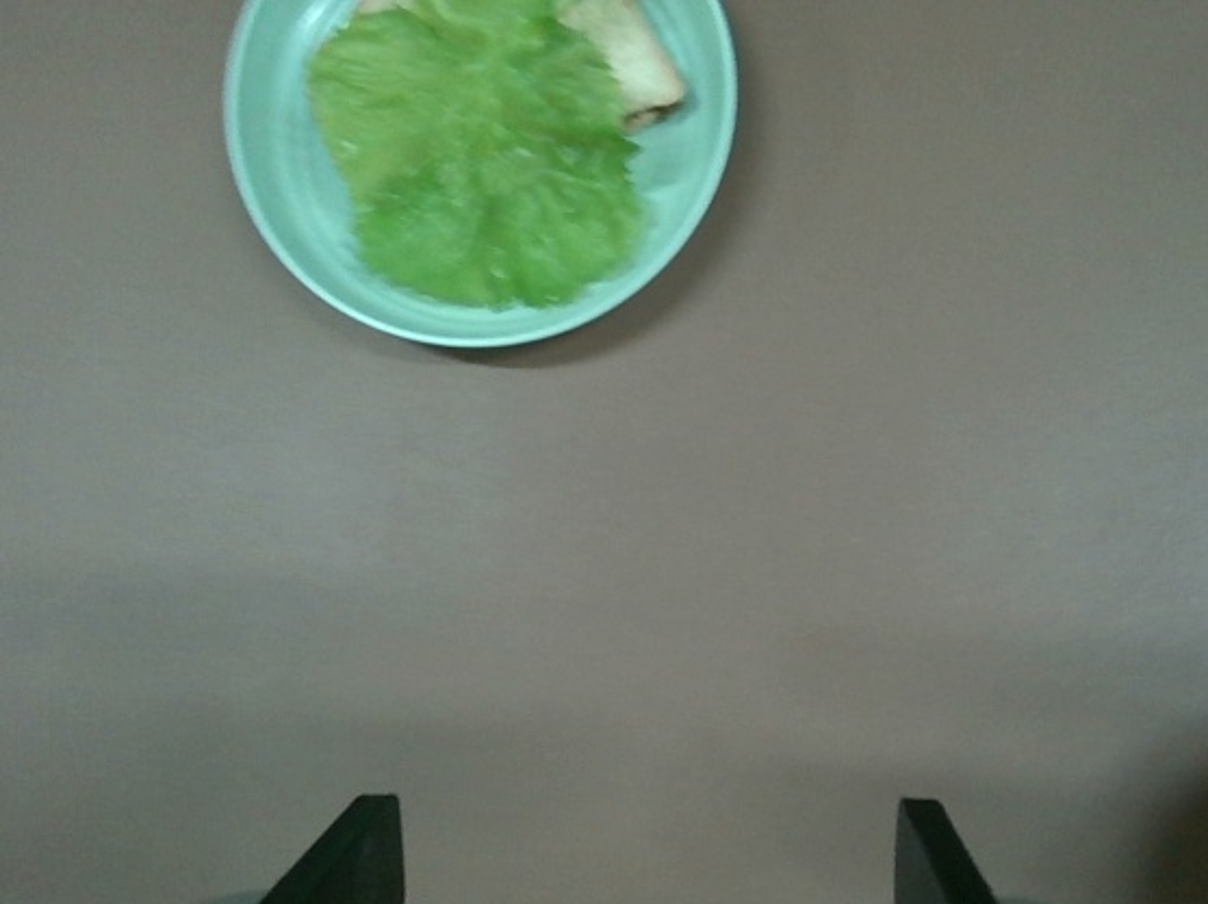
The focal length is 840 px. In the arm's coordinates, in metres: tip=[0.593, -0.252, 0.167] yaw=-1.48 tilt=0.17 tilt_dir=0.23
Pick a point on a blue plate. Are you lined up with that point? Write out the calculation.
Blue plate: pixel (291, 189)
Where the gripper would land: (687, 718)
Gap right in the image ~ -0.152 m
Gap up in the image ~ 0.213 m
Image right, in the arm's axes = (cos(yaw), sin(yaw)) = (cos(-1.48), sin(-1.48)) = (0.091, -0.996)
Image up, in the arm's axes = (-sin(yaw), cos(yaw)) = (0.996, 0.091)
Move = gap right * image right + gap up * image up = -0.152 * (0.091, -0.996) + 0.213 * (0.996, 0.091) = (0.198, 0.171) m
Target = tip + move = (0.593, -0.252) + (0.198, 0.171) = (0.791, -0.081) m
Distance to move = sqrt(0.198**2 + 0.171**2) = 0.262 m
Lined up (within 0.02 m)? 0.262 >= 0.02, so no
